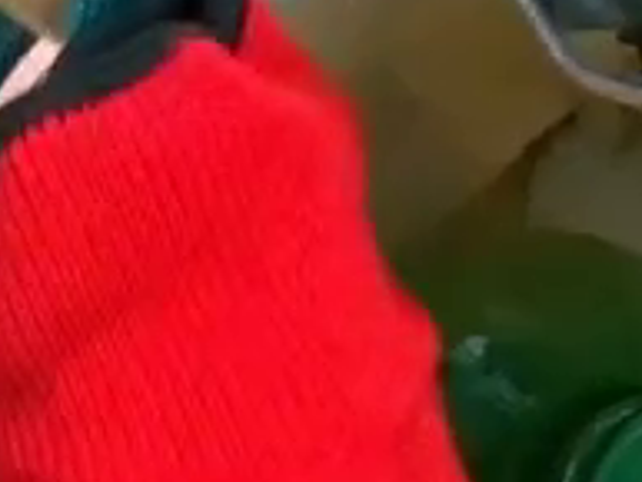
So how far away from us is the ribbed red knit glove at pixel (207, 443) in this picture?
Around 106 mm.

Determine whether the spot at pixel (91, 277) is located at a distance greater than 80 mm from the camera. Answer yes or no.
Yes.

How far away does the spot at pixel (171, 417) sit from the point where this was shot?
Around 106 mm.

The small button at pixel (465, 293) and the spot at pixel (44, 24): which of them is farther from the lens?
I don't see a small button.

